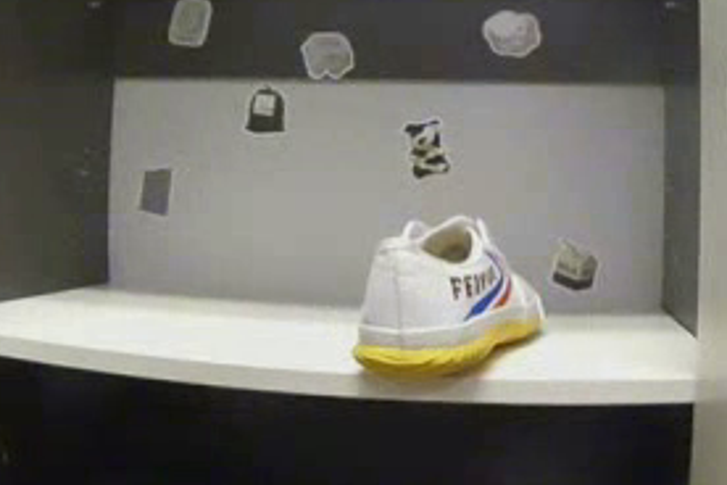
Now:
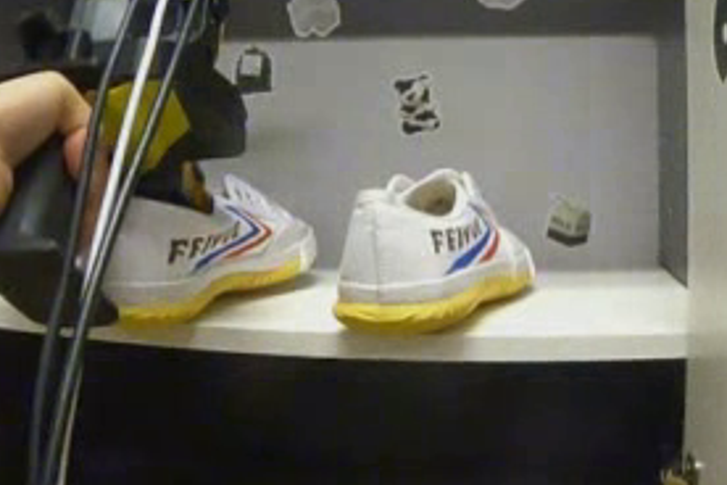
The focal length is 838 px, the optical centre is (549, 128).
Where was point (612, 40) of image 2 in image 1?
[621, 90]
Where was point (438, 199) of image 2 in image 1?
[454, 245]
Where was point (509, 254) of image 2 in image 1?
[522, 300]
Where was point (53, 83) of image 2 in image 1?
moved
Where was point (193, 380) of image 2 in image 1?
[209, 415]
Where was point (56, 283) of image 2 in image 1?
moved
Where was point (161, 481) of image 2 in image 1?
out of view
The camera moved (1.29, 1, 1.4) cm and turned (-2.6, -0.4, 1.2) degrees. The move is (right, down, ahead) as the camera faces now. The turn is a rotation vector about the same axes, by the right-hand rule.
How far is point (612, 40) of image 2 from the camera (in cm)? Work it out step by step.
Match in image 1: (621, 90)
Lens distortion: too large to triangulate
Depth by eye ≈ 70.9 cm
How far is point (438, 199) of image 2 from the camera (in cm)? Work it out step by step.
Match in image 1: (454, 245)
Lens distortion: too large to triangulate
Depth by eye ≈ 49.8 cm
